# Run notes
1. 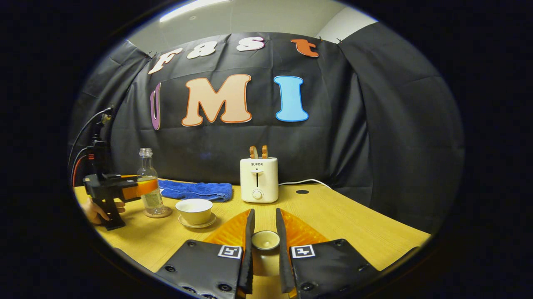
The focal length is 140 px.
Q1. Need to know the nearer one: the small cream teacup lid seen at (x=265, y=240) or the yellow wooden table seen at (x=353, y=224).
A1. The small cream teacup lid, it seems.

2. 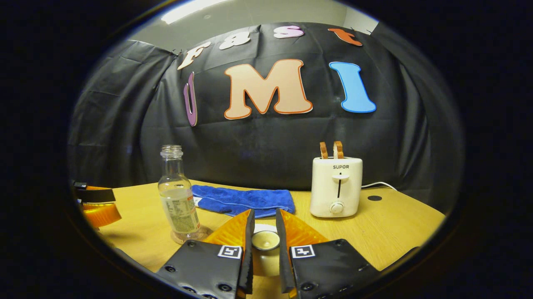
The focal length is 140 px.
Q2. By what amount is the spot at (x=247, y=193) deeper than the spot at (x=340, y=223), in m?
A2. by 0.177 meters

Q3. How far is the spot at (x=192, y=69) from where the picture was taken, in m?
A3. 0.622 meters or so.

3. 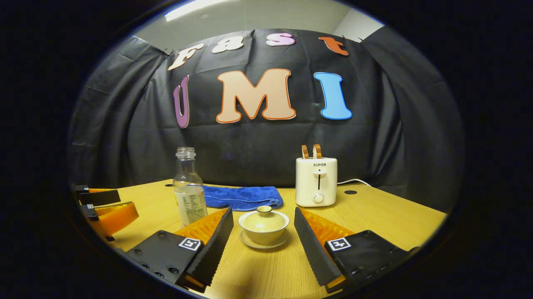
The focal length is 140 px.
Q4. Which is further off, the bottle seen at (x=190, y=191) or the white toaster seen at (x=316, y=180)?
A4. The white toaster is further.

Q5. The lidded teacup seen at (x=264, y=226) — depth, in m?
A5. Roughly 0.189 meters from the viewpoint.

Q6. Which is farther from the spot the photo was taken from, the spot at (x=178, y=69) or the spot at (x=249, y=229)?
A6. The spot at (x=178, y=69) is deeper.

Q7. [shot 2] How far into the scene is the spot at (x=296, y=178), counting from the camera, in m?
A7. It's roughly 0.538 meters from the lens.

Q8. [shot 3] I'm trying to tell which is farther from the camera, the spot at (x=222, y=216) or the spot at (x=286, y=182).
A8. The spot at (x=286, y=182) is further.

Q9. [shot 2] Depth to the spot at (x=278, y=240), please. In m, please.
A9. Estimated at 0.092 meters.

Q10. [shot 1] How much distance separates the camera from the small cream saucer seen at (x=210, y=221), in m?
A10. Roughly 0.250 meters.

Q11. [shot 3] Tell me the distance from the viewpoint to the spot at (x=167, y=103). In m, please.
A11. Roughly 0.625 meters from the viewpoint.

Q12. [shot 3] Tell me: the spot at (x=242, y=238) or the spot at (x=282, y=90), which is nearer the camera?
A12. The spot at (x=242, y=238), I think.

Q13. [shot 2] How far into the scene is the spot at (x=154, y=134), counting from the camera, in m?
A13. It's 0.651 meters away.

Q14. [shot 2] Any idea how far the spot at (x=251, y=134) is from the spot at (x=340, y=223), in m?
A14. Estimated: 0.490 meters.

